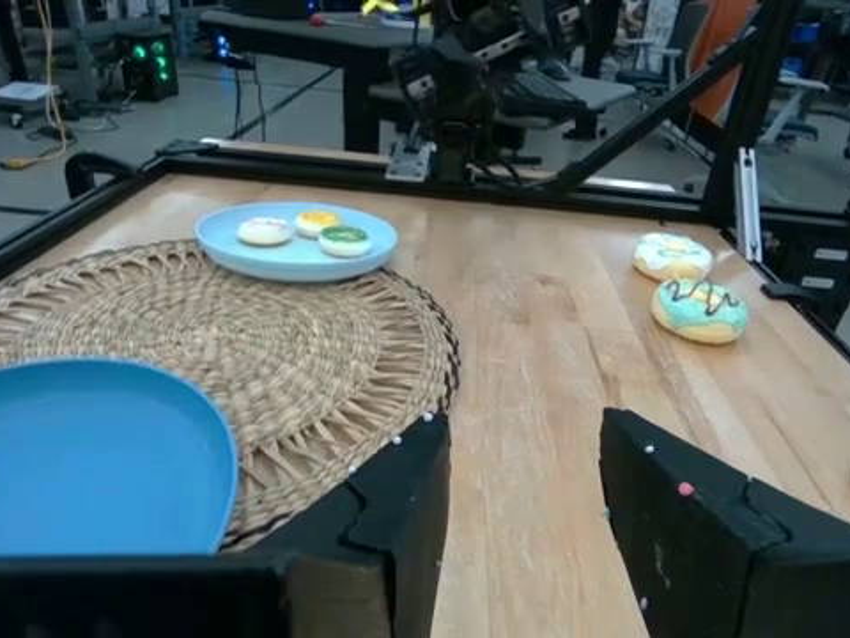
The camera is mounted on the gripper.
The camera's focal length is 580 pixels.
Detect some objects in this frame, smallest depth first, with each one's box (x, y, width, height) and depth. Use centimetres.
- small decorated cookie: [652, 280, 97, 64], 48.5 cm
- blue plate: [197, 202, 200, 80], 52.7 cm
- small decorated cookie: [319, 225, 53, 32], 54.0 cm
- small decorated cookie: [237, 218, 53, 28], 54.0 cm
- green frosted donut: [321, 225, 47, 18], 55.2 cm
- small decorated cookie: [296, 209, 44, 28], 56.5 cm
- small decorated cookie: [632, 232, 82, 48], 59.0 cm
- black computer tower: [117, 30, 62, 73], 380.3 cm

